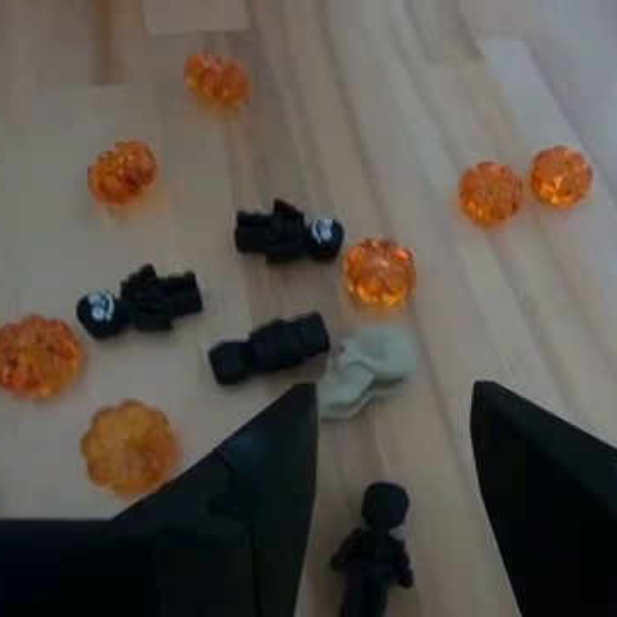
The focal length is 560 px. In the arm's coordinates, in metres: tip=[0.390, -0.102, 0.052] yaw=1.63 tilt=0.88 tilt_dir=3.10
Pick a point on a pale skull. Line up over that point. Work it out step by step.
Pale skull: at (365, 371)
Spot straight below the gripper: (354, 473)
Error right in the picture ≈ 0.000 m
Error up in the picture ≈ 0.023 m
Picture right, in the arm's axes = (cos(yaw), sin(yaw)) = (cos(1.63), sin(1.63)) = (-0.059, 0.998)
Picture up, in the arm's axes = (-sin(yaw), cos(yaw)) = (-0.998, -0.059)
Move = error right × picture right + error up × picture up = 0.000 × (-0.059, 0.998) + 0.023 × (-0.998, -0.059) = (-0.023, -0.001) m
Target = tip + move = (0.390, -0.102) + (-0.023, -0.001) = (0.367, -0.103) m
Length of the move = √((-0.023)² + (-0.001)²) = 0.023 m
Lined up before moving (within 0.02 m)? 0.023 ≥ 0.02, so no
